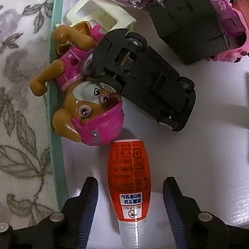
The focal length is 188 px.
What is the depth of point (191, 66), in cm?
14.0
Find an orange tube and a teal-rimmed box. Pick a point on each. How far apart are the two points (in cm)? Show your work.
Orange tube: at (130, 177), depth ≈ 11.2 cm
Teal-rimmed box: at (55, 120), depth ≈ 10.5 cm
Difference in the image plane ≈ 5.6 cm
Depth difference = 11.2 − 10.5 = 0.7 cm
Total distance = √(difference in the image plane² + depth difference²) = √(5.6² + 0.7²) = 5.6 cm
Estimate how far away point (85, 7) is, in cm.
11.9
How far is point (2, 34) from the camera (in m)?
0.15
